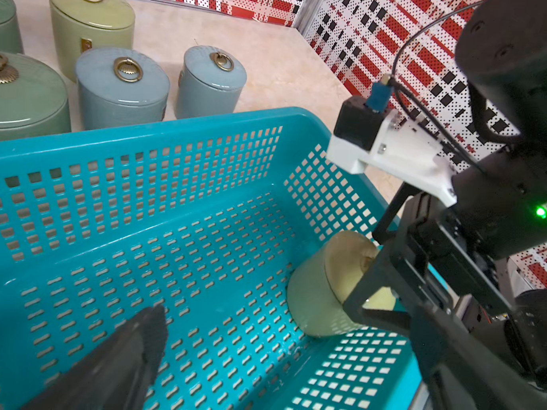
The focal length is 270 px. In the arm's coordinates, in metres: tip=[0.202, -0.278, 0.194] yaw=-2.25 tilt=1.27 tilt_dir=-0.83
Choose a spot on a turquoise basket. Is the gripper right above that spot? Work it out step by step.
Turquoise basket: pixel (109, 149)
Spot straight below the gripper: (181, 389)
Offset right in the image ~ -0.103 m
Offset up in the image ~ 0.115 m
Image right, in the arm's axes = (cos(yaw), sin(yaw)) = (cos(-2.25), sin(-2.25)) = (-0.628, -0.778)
Image up, in the arm's axes = (-sin(yaw), cos(yaw)) = (0.778, -0.628)
Move = offset right * image right + offset up * image up = -0.103 * (-0.628, -0.778) + 0.115 * (0.778, -0.628) = (0.154, 0.008) m
New position = tip + move = (0.202, -0.278) + (0.154, 0.008) = (0.356, -0.270) m
Length of the move = sqrt(0.154**2 + 0.008**2) = 0.154 m
Lined up (within 0.02 m)? 0.154 >= 0.02, so no
